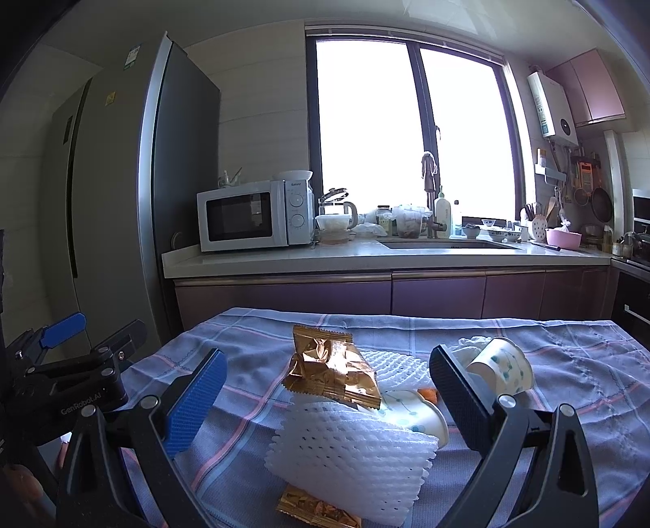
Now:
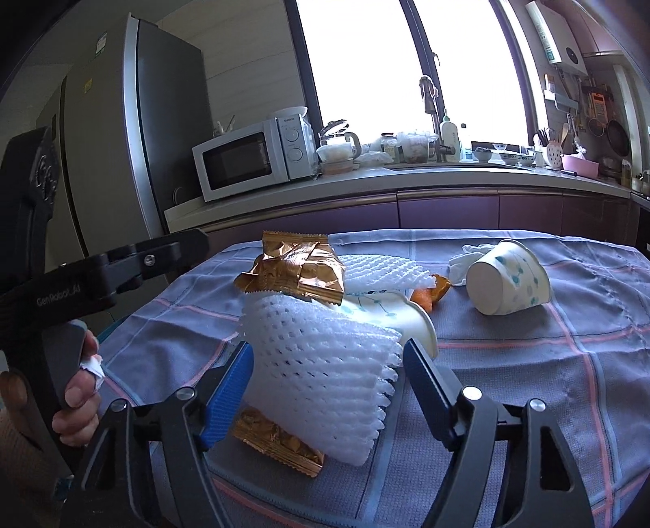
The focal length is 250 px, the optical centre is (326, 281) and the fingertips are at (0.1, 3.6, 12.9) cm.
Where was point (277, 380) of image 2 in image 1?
[330, 471]
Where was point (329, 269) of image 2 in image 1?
[367, 377]
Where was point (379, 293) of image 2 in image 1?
[398, 391]
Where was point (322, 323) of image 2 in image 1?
[381, 432]
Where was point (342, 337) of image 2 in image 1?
[398, 444]
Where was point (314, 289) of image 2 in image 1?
[358, 396]
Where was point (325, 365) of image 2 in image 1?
[381, 461]
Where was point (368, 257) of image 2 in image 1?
[383, 354]
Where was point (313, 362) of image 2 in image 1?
[369, 459]
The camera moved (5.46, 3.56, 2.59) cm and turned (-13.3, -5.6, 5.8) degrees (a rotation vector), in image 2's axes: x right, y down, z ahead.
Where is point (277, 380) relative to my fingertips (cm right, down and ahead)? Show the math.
Match in image 1: (330, 471)
Lens distortion: too large to triangulate
Estimated depth ≈ 11.7 cm
Right of the camera ≈ -2.5 cm
Down from the camera ≈ 5.0 cm
From the fingertips = (right, down, depth) − fingertips = (-2.5, 5.0, 11.7) − (0.1, 3.6, 12.9) = (-2.6, 1.4, -1.2) cm
If I closed now, would that point be between the fingertips? maybe
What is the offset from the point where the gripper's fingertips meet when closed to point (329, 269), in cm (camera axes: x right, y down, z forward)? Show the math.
Match in image 1: (367, 377)
Lens distortion: small
With the camera's turn undone = (367, 377) rotated by (13.3, 5.6, -5.8) degrees = (396, 311)
Parallax in x = 396 − 329 = 67 px
Pixels from centre = 396 − 326 = 70 px
Depth = (focal length × move right − pixels from centre × move ahead) ÷ parallax = (250 × 5.46 − 70 × 2.59) ÷ 67 = (1365 − 181.3) ÷ 67 = 1183.7 ÷ 67 = 17.7 cm
Right of the camera = (x − centre x) × depth ÷ focal length = (329 − 326) × 17.7 ÷ 250 = 0.2 cm
Down from the camera = (y − centre y) × depth ÷ focal length = (269 − 281) × 17.7 ÷ 250 = -0.8 cm
From the fingertips = (right, down, depth) − fingertips = (0.2, -0.8, 17.7) − (0.1, 3.6, 12.9) = (0.1, -4.4, 4.8) cm
If I closed now, would that point be between the fingertips? no
